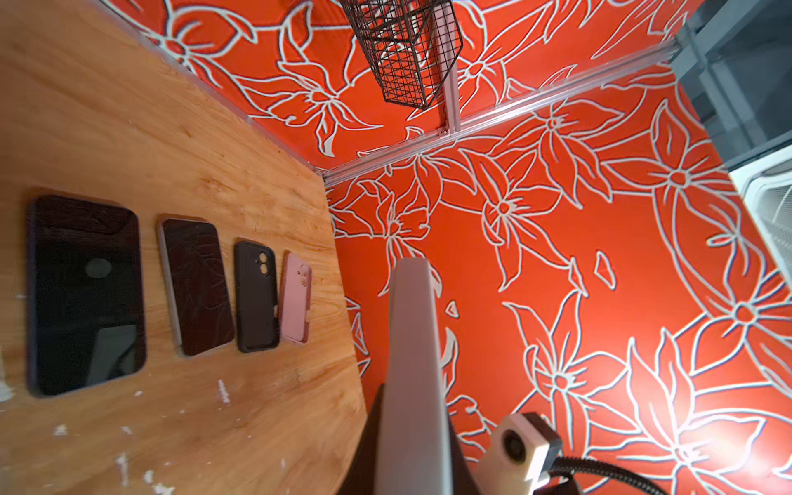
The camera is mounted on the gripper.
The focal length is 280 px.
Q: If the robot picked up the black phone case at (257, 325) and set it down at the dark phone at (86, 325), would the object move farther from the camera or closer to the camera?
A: Closer.
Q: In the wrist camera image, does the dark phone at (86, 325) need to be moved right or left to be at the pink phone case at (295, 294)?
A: Right.
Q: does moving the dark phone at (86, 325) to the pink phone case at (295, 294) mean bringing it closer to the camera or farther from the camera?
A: Farther.
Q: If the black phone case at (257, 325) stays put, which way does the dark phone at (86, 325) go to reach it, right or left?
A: Right.
